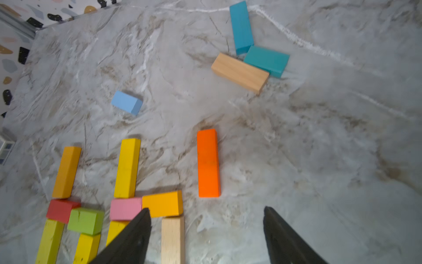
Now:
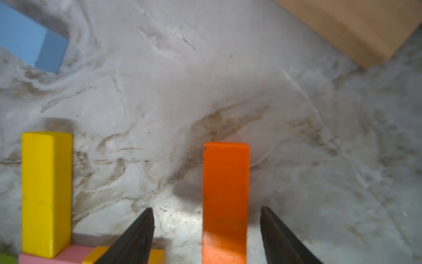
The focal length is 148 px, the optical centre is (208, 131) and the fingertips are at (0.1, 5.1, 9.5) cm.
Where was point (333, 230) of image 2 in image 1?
[259, 164]
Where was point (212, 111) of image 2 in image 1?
[201, 120]
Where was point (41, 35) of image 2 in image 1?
[135, 101]
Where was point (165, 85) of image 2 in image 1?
[181, 113]
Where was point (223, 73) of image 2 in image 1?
[204, 104]
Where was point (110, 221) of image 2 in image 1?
[154, 180]
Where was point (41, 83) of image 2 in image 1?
[129, 120]
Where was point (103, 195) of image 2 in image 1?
[152, 167]
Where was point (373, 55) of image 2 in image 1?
[254, 90]
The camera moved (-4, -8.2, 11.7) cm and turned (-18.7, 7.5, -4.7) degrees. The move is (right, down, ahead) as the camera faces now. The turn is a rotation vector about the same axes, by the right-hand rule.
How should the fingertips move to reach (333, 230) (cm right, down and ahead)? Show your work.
In image 1: (259, 164)
Lens distortion: small
Without the rotation = (259, 164) rotated by (18.7, -7.5, 4.7) degrees = (236, 118)
Shift in y = 118 − 230 = -112 px
Pixels from centre = 118 − 131 = -13 px
Depth = (focal length × move down − pixels from centre × move ahead) ÷ shift = (148 × (-8.2) − (-13) × 11.7) ÷ (-112) = (-1213.6 − (-152.1)) ÷ (-112) = -1061.5 ÷ (-112) = 9.5 cm
Right of the camera ≈ 8.0 cm
Down from the camera ≈ 6.0 cm
Offset = (right, down, depth) − fingertips = (8.0, 6.0, 9.5) − (0.1, 5.1, 9.5) = (7.9, 0.9, 0.0) cm
Between the fingers? no
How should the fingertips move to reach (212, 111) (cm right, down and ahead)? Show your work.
In image 1: (201, 120)
Lens distortion: small
Without the rotation = (201, 120) rotated by (18.7, -7.5, 4.7) degrees = (183, 66)
Shift in y = 66 − 111 = -45 px
Pixels from centre = 66 − 131 = -65 px
Depth = (focal length × move down − pixels from centre × move ahead) ÷ shift = (148 × (-8.2) − (-65) × 11.7) ÷ (-45) = (-1213.6 − (-760.5)) ÷ (-45) = -453.1 ÷ (-45) = 10.1 cm
Right of the camera ≈ 0.3 cm
Down from the camera ≈ -1.2 cm
Offset = (right, down, depth) − fingertips = (0.3, -1.2, 10.1) − (0.1, 5.1, 9.5) = (0.2, -6.3, 0.6) cm
Between the fingers? no
